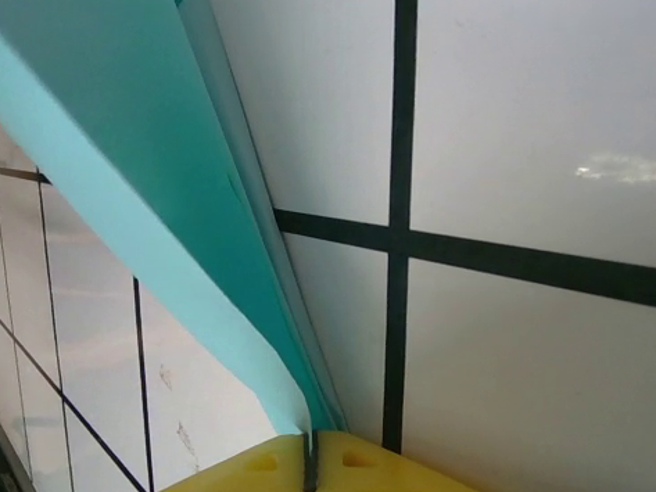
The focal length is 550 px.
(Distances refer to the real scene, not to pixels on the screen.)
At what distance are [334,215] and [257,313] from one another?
2.1 cm

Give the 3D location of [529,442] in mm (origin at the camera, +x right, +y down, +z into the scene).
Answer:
(25, 24, 68)

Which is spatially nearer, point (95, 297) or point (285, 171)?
point (285, 171)

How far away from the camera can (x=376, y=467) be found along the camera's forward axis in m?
0.08

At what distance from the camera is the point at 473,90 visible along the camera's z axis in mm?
68

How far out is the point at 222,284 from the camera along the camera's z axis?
91 millimetres

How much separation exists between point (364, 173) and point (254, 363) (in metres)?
0.04

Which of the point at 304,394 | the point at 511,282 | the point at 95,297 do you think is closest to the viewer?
the point at 511,282

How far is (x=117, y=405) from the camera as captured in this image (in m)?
0.19

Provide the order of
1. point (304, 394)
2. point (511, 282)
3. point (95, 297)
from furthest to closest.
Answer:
point (95, 297)
point (304, 394)
point (511, 282)

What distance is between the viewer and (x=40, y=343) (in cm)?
26.3

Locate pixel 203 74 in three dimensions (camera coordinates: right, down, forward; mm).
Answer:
(-22, -31, 97)

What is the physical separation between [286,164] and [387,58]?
1.10 inches

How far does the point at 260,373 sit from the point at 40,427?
10.18 inches

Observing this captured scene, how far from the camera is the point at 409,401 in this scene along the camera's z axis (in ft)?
0.27

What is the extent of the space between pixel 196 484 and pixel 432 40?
0.07m

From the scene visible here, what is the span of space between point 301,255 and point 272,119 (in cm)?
2.5

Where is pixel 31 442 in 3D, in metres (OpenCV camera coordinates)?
(-0.183, 0.121, 0.323)

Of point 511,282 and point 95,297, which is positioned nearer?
point 511,282

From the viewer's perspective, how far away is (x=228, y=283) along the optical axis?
9.1 cm

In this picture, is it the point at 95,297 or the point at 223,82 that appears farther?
the point at 95,297

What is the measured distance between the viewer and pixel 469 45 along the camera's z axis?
0.222 ft

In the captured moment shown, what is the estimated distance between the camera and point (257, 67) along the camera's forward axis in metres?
0.10
